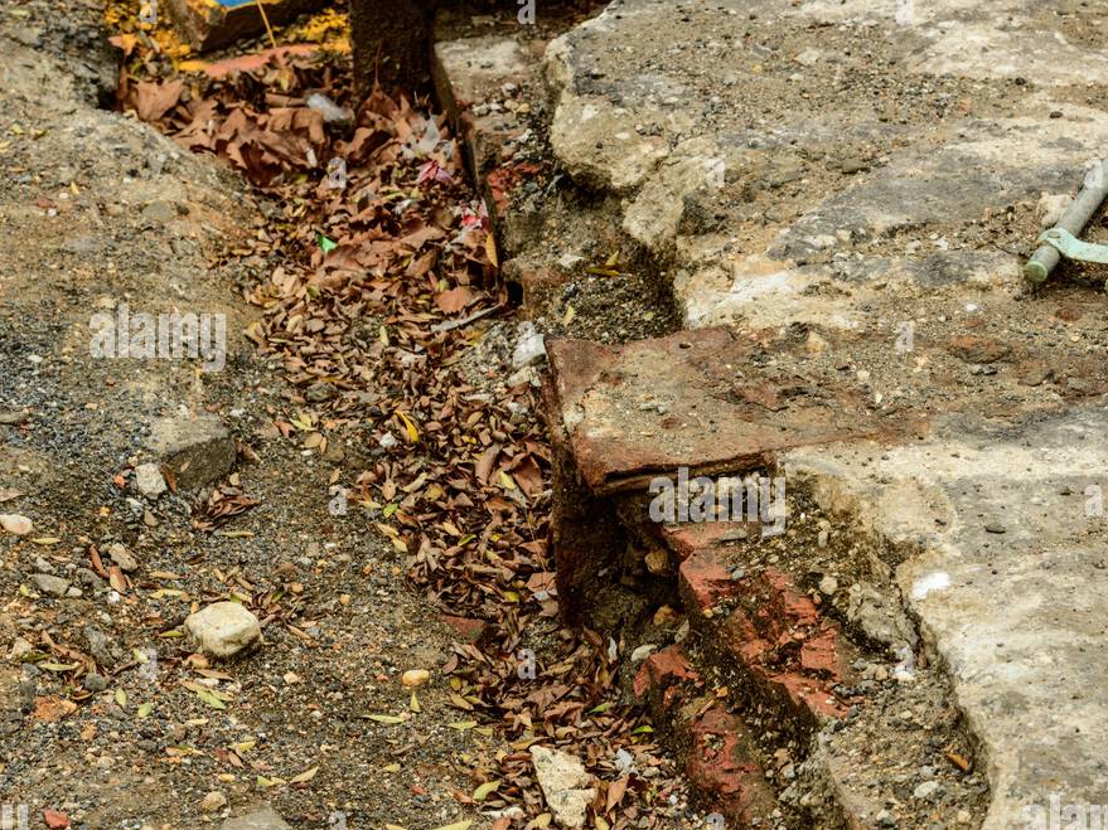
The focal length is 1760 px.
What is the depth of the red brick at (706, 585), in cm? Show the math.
Edges: (707, 548), (707, 615)
Physical span ≈ 14.0 cm
Span in pixels = 615 - 548 = 67 px
Depth = focal length * physical span / span in pixels = 1760 * 14.0 / 67 = 367.8 cm
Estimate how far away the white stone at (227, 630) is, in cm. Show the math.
Edges: (184, 628), (261, 628)
Physical span ≈ 17.7 cm
Span in pixels = 261 - 184 = 77 px
Depth = focal length * physical span / span in pixels = 1760 * 17.7 / 77 = 404.6 cm
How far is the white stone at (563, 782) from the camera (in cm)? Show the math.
Edges: (547, 747), (579, 828)
Physical span ≈ 18.5 cm
Span in pixels = sqrt((579 - 547)^2 + (828 - 747)^2) = 87 px
Depth = focal length * physical span / span in pixels = 1760 * 18.5 / 87 = 374.3 cm
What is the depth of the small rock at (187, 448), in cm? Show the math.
Edges: (148, 449), (238, 449)
Physical span ≈ 23.8 cm
Span in pixels = 238 - 148 = 90 px
Depth = focal length * physical span / span in pixels = 1760 * 23.8 / 90 = 465.4 cm
